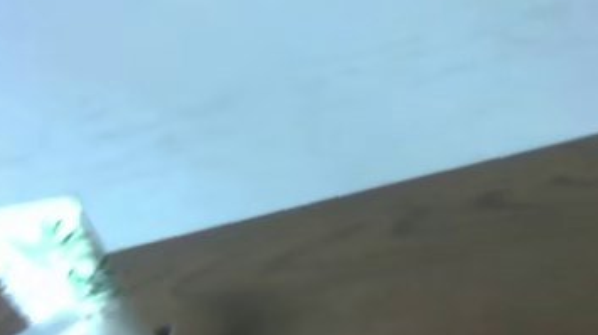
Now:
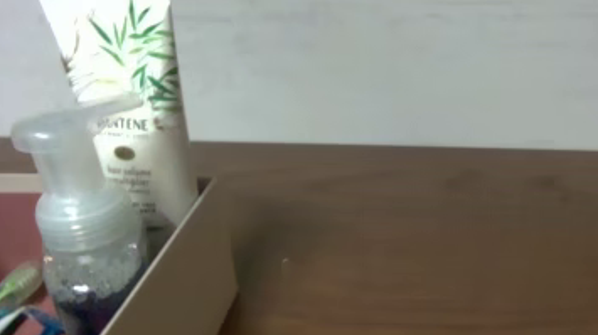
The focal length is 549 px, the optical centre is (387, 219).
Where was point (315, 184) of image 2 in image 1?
[274, 263]
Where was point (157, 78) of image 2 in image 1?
[89, 276]
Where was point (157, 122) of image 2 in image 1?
[103, 311]
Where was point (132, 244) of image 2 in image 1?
out of view
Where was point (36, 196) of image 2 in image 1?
out of view
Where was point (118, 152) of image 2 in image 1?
out of view
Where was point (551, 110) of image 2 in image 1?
[476, 128]
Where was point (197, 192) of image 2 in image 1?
out of view
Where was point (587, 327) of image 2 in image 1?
out of view
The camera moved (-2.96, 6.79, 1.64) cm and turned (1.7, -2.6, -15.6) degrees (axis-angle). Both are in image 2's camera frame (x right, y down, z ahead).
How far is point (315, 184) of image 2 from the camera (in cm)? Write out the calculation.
Match in image 1: (274, 263)
Lens distortion: small
Without the rotation = (274, 263) rotated by (-1.7, 2.6, 15.6) degrees = (289, 250)
Parallax in y = 250 - 184 = 66 px
Pixels from centre = 250 - 219 = 31 px
Depth = (focal length · move down - pixels from centre · move ahead) / parallax = (549 · 6.79 - 31 · 1.64) / 66 = (3727.71 - 50.84) / 66 = 3676.87 / 66 = 55.7 cm
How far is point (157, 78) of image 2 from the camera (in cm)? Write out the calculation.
Match in image 1: (89, 276)
Lens distortion: small
Without the rotation = (89, 276) rotated by (-1.7, 2.6, 15.6) degrees = (114, 214)
Parallax in y = 214 - 78 = 136 px
Pixels from centre = 214 - 219 = -5 px
Depth = (focal length · move down - pixels from centre · move ahead) / parallax = (549 · 6.79 - (-5) · 1.64) / 136 = (3727.71 - (-8.2)) / 136 = 3735.91 / 136 = 27.5 cm
